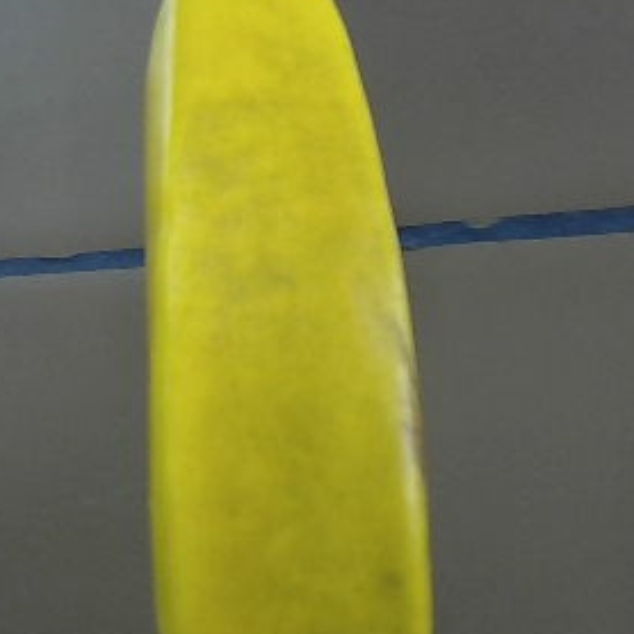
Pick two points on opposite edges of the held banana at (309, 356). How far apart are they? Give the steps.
Real size ~ 3.1 cm
Endpoints: (150, 364), (414, 351)
Apparent size = sqrt((414 - 150)**2 + (364 - 351)**2) = 264 px
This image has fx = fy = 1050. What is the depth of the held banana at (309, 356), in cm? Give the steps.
Distance from the camera = focal length * real size / apparent size = 1050 * 3.1 / 264 = 12.3 cm
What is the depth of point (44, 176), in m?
0.579
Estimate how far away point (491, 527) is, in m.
0.418
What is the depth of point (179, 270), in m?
0.126
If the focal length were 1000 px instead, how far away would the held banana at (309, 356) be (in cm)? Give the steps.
Distance from the camera = focal length * real size / apparent size = 1000 * 3.1 / 264 = 11.7 cm
